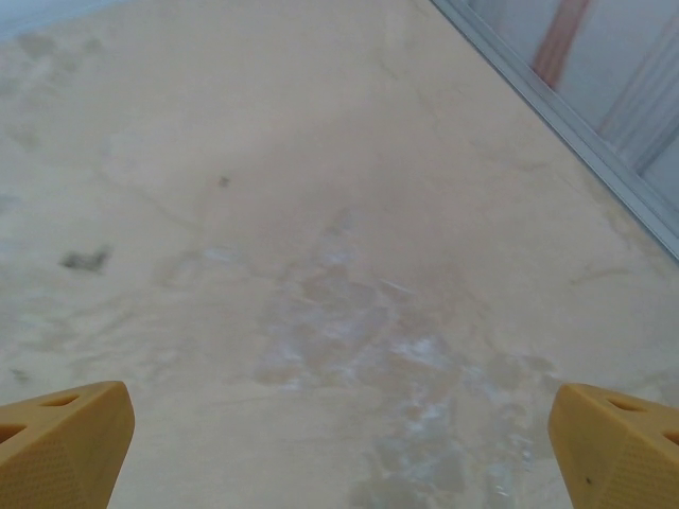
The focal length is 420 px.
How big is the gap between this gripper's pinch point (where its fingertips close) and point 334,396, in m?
0.128

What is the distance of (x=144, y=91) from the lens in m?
0.331

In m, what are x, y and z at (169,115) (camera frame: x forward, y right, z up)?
(0.317, -0.128, 0.104)

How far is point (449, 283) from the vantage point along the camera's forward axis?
0.240m

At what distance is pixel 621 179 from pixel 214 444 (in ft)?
0.944

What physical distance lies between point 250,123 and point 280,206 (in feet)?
0.257

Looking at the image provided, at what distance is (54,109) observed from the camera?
0.329m

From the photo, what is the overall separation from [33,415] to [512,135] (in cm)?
29.6

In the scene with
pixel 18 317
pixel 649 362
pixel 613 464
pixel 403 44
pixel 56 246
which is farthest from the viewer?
pixel 403 44

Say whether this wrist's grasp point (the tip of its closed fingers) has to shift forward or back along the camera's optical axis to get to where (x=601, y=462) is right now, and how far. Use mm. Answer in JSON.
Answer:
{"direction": "back", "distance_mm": 17}

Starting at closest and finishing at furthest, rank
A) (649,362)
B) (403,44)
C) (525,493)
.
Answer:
(525,493), (649,362), (403,44)

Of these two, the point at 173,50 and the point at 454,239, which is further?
the point at 173,50

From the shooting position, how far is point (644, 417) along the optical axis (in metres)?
0.074

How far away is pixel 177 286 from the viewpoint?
0.822 feet

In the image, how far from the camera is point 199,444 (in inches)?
8.24

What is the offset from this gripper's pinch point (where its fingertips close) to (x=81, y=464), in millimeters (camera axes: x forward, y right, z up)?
(-15, -49, -7)

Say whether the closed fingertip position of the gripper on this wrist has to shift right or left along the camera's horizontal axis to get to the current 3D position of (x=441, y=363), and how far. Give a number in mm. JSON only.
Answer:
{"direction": "right", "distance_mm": 54}

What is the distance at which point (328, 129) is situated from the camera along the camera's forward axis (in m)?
0.299

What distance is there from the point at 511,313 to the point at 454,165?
10.5cm

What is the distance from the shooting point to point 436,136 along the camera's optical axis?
0.951 ft

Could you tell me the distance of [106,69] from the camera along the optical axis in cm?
34.6

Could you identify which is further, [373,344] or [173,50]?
[173,50]

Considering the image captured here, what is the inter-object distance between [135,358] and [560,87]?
37.5 centimetres

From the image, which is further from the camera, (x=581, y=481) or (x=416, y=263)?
(x=416, y=263)

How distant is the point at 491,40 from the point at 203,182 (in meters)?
0.259

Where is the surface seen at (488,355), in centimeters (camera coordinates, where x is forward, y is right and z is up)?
(22.0, 8.0, -5.5)

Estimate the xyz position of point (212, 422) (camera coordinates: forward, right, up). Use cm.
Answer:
(21.4, -6.4, -8.8)
